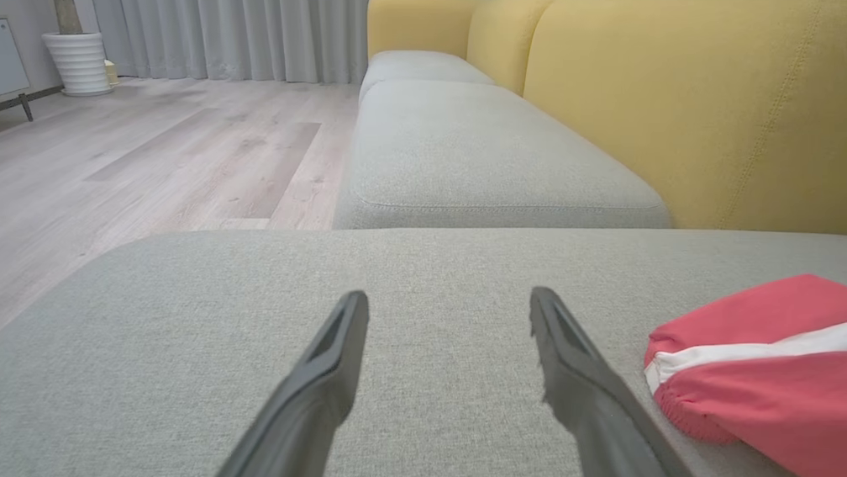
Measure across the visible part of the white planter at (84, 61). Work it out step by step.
Real size ≈ 27.9 cm
Opposite edges: (57, 67), (103, 57)
Size in pixels = √((103 − 57)² + (67 − 57)²) = 47 px
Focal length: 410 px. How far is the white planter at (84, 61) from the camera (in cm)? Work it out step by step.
Distance from the camera = focal length × real size / size in pixels = 410 × 27.9 / 47 = 243.4 cm
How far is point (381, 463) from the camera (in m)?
0.214
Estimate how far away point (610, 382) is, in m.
0.074
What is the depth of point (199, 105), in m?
2.512
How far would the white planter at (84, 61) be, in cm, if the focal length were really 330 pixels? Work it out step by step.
Distance from the camera = focal length × real size / size in pixels = 330 × 27.9 / 47 = 195.9 cm
